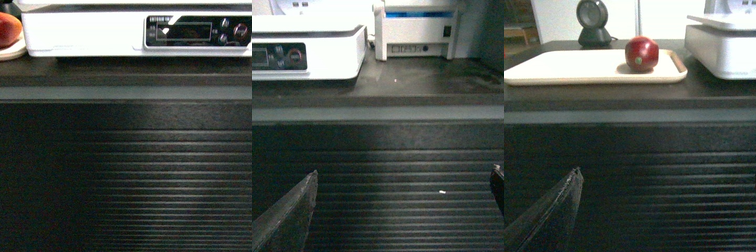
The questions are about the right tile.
Determine the left-right offset of the scale seen at (748, 50) from the fingertips. Answer in centimeters.
=> right 12.4
End effector frame, image vertical: up or down toward the scale seen at (748, 50)?
=> up
Where does the mango seen at (642, 54) sit laterally compared with the fingertips? Answer in centimeters.
=> left 1.8
How far ahead along the tool axis is the scale seen at (748, 50) from the TCP? Answer in centimeters. Just the number.
=> 21.7
